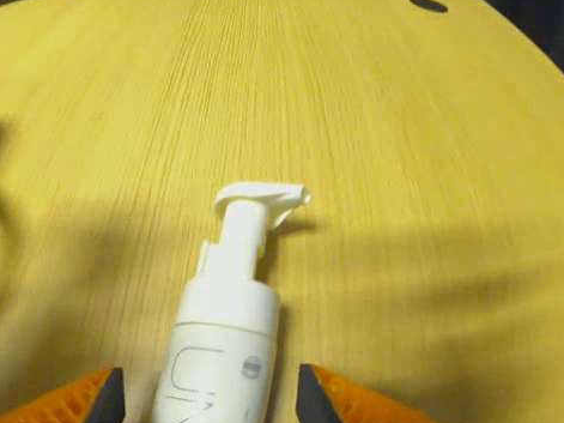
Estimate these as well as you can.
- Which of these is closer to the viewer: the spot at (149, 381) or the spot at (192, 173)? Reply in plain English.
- The nearer to the camera, of the spot at (149, 381) and the spot at (192, 173), is the spot at (149, 381).
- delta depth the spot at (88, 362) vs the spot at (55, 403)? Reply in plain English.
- Behind the spot at (55, 403), at a greater camera distance, sits the spot at (88, 362), by 0.054 m.
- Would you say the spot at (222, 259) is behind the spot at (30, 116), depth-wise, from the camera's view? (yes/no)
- no
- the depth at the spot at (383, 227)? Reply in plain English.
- Measured from the camera, the spot at (383, 227) is 0.208 m away.
